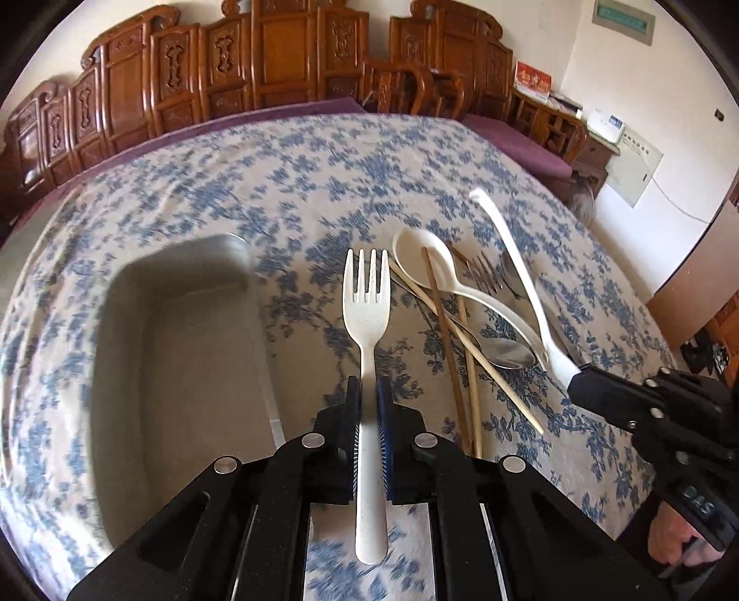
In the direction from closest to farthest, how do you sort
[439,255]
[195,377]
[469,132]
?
[195,377]
[439,255]
[469,132]

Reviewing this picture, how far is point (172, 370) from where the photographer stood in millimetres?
171

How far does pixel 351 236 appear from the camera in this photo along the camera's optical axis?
27.0cm

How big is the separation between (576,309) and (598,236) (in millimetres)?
1675

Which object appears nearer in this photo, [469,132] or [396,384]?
[396,384]

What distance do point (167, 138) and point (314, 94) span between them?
2.043 feet

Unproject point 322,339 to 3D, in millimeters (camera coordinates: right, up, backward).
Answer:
(-34, -18, -204)

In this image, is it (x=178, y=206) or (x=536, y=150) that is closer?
(x=178, y=206)

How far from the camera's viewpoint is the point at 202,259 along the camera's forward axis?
0.187m

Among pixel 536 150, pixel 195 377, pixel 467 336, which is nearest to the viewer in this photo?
pixel 195 377

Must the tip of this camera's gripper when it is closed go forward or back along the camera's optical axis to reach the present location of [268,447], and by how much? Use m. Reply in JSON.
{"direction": "forward", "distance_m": 0.025}

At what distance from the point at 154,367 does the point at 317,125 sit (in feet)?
1.665

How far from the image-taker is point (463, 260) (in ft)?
0.870

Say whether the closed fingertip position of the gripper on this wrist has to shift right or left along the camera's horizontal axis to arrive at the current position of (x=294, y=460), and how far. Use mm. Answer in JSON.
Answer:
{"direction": "left", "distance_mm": 20}

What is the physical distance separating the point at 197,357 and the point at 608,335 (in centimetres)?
40.3

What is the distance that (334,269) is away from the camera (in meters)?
0.241

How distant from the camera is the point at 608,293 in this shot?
27.9 centimetres

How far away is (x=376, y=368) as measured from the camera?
19.5 centimetres

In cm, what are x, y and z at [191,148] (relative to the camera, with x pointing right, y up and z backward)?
(-34.0, 31.8, -39.5)

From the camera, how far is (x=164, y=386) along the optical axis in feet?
0.533

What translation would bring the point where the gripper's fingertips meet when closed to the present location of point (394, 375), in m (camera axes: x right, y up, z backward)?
(0.018, -0.007, -0.063)

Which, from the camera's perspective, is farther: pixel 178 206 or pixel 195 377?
pixel 178 206

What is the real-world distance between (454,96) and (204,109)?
3.128 ft

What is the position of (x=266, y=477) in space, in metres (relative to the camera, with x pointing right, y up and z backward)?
(-0.027, -0.042, -0.061)

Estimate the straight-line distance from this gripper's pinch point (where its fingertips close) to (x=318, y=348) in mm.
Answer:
78

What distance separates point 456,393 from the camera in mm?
184

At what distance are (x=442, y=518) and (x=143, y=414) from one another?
20.5 cm
